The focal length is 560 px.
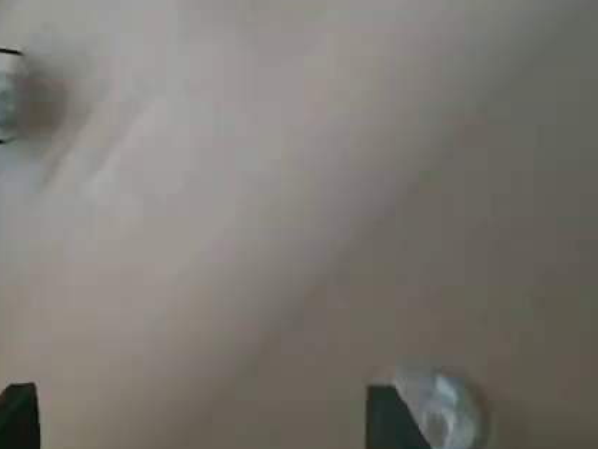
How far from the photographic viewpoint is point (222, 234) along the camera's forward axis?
0.550 m

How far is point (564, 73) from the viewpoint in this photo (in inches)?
18.17

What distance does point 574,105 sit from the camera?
0.460 meters

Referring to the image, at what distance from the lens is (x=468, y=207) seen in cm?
48.3

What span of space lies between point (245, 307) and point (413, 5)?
1.046ft

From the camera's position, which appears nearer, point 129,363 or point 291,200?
point 291,200

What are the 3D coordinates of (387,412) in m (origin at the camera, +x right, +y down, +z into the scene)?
(0.019, 0.041, 0.126)

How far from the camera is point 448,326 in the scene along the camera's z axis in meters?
0.488

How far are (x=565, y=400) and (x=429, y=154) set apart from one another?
0.221 m

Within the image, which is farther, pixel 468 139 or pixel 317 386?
pixel 317 386

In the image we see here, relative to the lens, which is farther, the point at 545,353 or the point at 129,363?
the point at 129,363

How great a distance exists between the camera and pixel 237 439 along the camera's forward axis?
545mm

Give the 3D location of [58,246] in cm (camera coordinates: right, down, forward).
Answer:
(-27.6, 2.5, 61.2)

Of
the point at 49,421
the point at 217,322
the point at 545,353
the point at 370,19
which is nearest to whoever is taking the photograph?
the point at 545,353

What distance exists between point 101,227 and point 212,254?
140mm

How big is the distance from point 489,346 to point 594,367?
74mm

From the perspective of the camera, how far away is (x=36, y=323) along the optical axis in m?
0.620

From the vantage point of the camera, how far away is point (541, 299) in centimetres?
46.7

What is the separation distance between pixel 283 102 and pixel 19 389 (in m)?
0.434

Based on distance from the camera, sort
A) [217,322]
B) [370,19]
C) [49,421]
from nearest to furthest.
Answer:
1. [370,19]
2. [217,322]
3. [49,421]

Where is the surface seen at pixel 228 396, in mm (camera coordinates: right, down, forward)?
(-70, 168, 548)

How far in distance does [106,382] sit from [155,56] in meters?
0.356

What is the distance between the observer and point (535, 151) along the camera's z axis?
0.468 meters
